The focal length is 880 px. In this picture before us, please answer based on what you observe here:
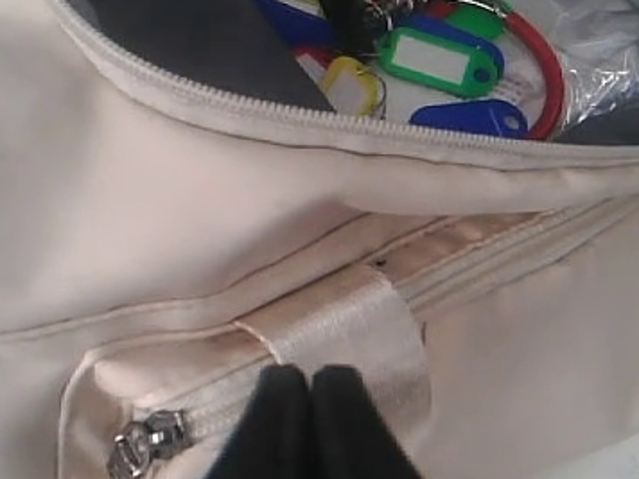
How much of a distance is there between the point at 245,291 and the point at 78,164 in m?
0.045

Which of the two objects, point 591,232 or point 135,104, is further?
point 591,232

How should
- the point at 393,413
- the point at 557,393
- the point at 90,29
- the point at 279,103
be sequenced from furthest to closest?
the point at 557,393, the point at 279,103, the point at 393,413, the point at 90,29

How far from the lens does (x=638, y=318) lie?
0.297 metres

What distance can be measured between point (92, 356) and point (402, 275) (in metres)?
0.074

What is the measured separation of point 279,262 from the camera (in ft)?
0.639

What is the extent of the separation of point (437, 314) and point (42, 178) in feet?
0.334

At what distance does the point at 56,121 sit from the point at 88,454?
77mm

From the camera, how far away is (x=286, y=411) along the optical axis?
10.1 cm

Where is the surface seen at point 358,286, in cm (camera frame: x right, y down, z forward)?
(0.9, 1.0, 20.0)

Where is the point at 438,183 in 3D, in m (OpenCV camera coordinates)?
(0.027, -0.013, 0.199)

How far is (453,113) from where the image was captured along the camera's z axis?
0.328 meters

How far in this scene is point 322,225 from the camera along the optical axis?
19.4 centimetres

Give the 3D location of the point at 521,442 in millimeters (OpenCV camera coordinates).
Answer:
(65, 65, 292)

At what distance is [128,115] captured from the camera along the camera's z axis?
0.616 feet

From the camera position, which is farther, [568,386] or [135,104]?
[568,386]

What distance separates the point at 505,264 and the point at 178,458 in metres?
0.096

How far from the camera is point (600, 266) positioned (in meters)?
0.265

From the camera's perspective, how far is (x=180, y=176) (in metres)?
0.185

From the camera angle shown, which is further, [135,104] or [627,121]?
[627,121]

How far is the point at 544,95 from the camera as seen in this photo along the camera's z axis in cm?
34.7

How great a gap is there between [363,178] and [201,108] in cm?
3.8

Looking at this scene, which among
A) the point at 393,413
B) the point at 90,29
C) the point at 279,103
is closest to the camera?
the point at 90,29
